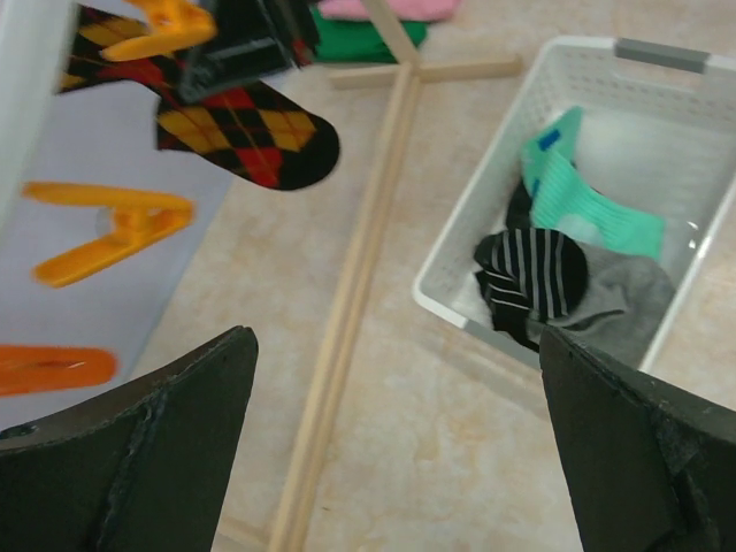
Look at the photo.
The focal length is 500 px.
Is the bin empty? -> No, it has fabric items inside.
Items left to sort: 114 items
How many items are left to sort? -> There are 114 items left to sort.
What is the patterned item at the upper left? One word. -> Sock
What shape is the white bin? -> Rectangular
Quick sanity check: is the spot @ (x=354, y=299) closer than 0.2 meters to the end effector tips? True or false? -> false
